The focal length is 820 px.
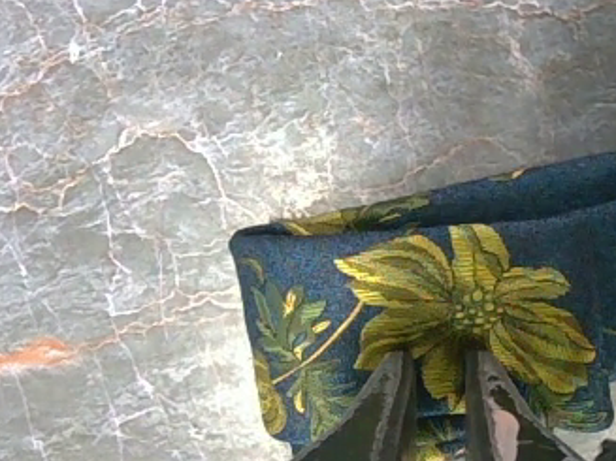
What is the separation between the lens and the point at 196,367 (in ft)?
0.598

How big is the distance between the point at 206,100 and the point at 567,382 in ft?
0.309

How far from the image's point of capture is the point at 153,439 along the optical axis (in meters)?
0.186

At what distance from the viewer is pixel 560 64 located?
0.162 meters

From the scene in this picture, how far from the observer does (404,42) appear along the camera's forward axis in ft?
0.552

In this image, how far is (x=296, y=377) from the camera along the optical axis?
0.488 feet

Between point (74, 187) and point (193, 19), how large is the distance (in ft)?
0.143

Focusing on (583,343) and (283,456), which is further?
(283,456)

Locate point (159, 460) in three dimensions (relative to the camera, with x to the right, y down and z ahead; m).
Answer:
(-0.032, 0.051, 0.186)

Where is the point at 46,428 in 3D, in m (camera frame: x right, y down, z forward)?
(-0.057, 0.044, 0.190)

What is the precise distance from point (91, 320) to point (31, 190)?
3.0 centimetres

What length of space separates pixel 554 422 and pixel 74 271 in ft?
0.351

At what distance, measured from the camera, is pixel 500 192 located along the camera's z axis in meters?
0.160

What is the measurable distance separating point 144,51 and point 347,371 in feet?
0.267

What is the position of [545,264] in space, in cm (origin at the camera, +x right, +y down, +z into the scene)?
(4.1, 0.6, 13.5)

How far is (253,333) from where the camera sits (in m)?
0.155

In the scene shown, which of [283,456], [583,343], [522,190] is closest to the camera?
[583,343]

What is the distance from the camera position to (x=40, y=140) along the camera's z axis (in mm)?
185

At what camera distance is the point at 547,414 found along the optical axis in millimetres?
139

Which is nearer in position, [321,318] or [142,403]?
[321,318]

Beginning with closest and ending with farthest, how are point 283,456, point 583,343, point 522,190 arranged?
point 583,343
point 522,190
point 283,456

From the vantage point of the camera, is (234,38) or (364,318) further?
(234,38)

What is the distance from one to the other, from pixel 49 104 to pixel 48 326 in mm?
48
